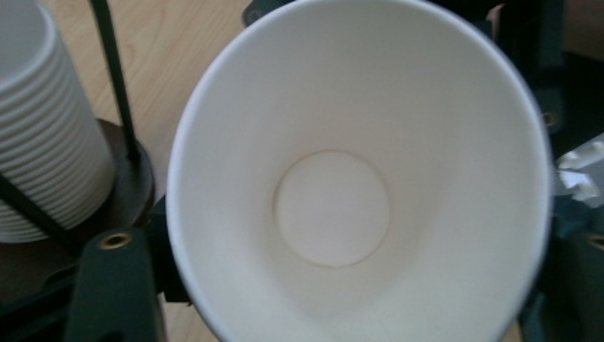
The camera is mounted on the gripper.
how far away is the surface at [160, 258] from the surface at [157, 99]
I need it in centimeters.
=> Approximately 20.6 centimeters.
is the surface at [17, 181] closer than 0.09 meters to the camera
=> no
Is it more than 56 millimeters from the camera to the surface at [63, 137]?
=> yes
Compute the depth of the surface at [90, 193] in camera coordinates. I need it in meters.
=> 0.162 meters from the camera.
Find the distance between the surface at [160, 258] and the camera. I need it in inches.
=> It's about 2.9 inches away.
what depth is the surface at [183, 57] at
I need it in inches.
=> 11.0 inches or so.
